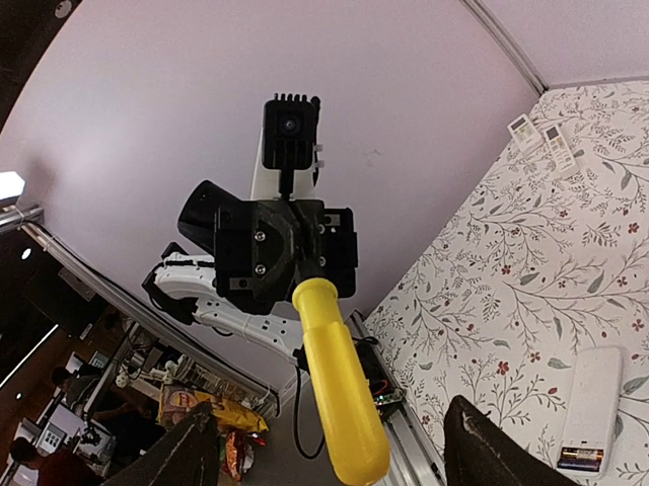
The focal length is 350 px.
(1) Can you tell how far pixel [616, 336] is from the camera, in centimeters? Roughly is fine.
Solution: approx. 27 centimeters
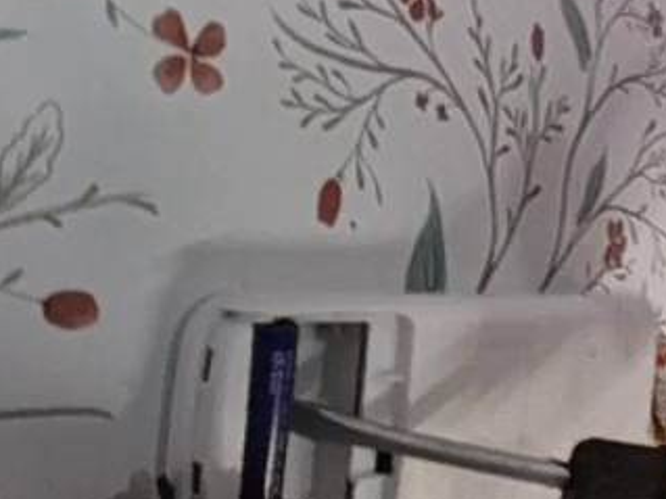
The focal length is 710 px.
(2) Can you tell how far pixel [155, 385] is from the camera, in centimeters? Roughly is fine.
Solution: approx. 10 centimeters
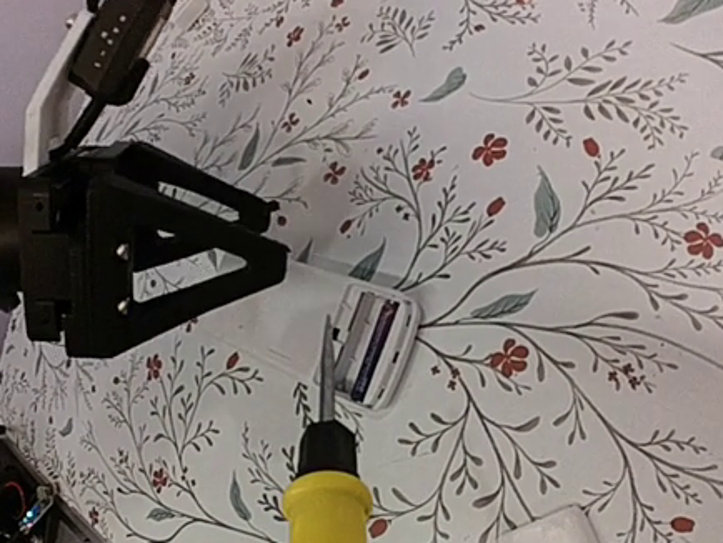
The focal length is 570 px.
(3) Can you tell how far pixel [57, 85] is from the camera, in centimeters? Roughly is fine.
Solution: approx. 19 centimeters
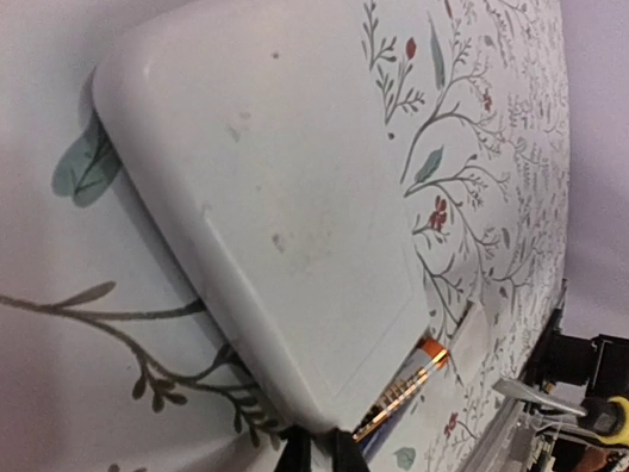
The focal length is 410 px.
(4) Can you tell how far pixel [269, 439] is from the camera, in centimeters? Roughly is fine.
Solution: approx. 10 centimeters
